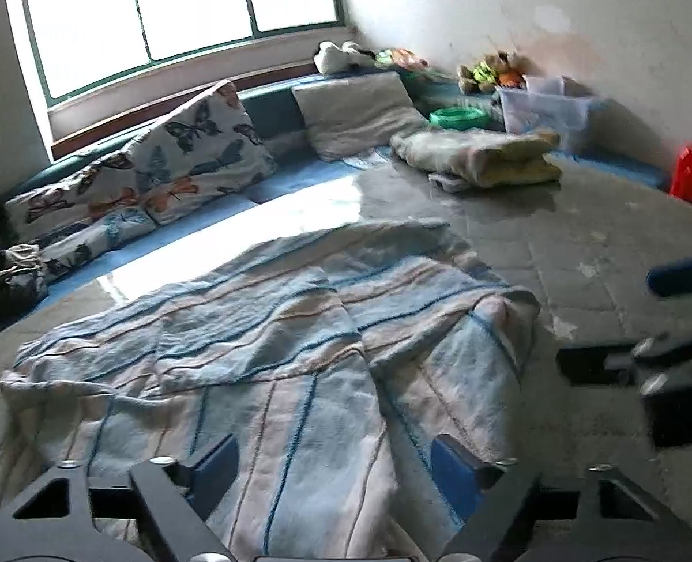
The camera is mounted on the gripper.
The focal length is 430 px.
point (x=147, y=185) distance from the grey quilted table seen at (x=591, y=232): 1.649 m
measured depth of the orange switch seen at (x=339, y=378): Orange switch not visible
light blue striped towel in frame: Yes
